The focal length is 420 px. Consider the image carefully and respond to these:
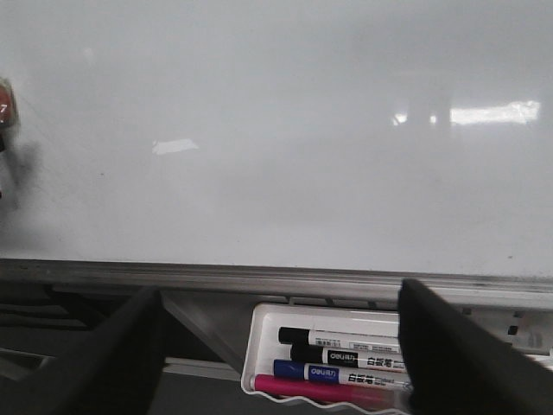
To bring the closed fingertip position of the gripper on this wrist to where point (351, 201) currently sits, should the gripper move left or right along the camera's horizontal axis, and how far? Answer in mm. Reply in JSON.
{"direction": "right", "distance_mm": 43}

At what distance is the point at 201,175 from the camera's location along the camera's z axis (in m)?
0.287

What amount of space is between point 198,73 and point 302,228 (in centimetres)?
12.0

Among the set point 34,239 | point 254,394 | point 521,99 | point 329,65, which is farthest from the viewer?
point 254,394

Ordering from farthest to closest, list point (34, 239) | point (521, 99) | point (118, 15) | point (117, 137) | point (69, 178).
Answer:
point (34, 239), point (69, 178), point (117, 137), point (118, 15), point (521, 99)

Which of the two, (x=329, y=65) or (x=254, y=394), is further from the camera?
(x=254, y=394)

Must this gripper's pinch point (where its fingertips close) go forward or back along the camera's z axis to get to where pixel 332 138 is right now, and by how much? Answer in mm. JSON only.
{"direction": "forward", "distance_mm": 136}

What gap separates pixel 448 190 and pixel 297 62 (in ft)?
0.373

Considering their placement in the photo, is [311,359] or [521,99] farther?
[311,359]

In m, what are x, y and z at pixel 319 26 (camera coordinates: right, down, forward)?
(0.022, -0.097, 0.241)

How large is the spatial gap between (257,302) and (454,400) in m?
0.371

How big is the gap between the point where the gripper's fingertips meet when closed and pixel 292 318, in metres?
0.323

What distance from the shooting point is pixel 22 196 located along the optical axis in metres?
0.345

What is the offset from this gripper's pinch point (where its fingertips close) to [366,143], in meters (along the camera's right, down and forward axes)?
(0.050, -0.064, 0.130)

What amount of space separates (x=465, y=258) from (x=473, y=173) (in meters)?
0.050

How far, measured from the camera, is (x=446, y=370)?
0.290ft

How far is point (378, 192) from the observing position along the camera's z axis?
25.2cm

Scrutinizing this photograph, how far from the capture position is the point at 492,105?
222 mm

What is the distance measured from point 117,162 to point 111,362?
246 mm

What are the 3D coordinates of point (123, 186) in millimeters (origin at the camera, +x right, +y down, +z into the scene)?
(-114, -9, 310)

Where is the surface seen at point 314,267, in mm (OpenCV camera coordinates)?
(22, 45, 278)

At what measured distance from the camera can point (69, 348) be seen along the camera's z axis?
0.083m

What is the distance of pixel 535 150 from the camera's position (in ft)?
0.723

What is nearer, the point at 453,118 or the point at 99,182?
the point at 453,118

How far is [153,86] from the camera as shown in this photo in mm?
283

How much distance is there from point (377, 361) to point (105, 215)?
26.3 centimetres

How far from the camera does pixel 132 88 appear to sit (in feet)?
0.946
